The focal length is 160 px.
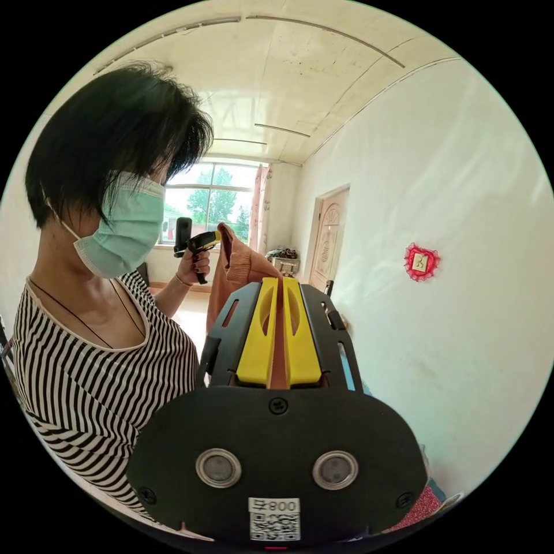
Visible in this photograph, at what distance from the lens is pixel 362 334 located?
156.8cm

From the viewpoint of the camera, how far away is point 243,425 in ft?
0.127

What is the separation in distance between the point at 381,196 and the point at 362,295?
3.529 ft

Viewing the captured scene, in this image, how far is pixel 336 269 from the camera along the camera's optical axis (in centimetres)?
221.0

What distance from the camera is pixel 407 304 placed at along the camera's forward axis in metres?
1.062

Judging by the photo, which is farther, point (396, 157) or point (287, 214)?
point (287, 214)

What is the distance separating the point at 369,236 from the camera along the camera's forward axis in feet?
5.076

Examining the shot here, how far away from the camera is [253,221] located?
3911 millimetres

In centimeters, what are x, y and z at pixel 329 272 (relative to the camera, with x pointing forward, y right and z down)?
(244.7, 83.6, -13.5)

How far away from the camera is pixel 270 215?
12.930ft

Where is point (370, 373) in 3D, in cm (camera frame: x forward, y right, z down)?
(134.2, 97.7, 96.1)

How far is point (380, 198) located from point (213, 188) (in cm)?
398.0

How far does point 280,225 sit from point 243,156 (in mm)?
2139

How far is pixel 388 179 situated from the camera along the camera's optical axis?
1191 millimetres

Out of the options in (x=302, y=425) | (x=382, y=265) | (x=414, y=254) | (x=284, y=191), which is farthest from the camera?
(x=284, y=191)

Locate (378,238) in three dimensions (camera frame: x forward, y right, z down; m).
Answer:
(1.415, 1.031, -0.431)

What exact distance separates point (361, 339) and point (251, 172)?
4.440 m

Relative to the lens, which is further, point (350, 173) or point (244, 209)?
point (244, 209)

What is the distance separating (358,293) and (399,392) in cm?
112.0

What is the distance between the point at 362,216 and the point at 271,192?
9.319 feet

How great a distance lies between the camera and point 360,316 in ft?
5.323

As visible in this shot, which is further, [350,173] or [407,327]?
[350,173]

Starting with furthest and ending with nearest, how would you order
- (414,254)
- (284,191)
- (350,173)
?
(284,191)
(350,173)
(414,254)
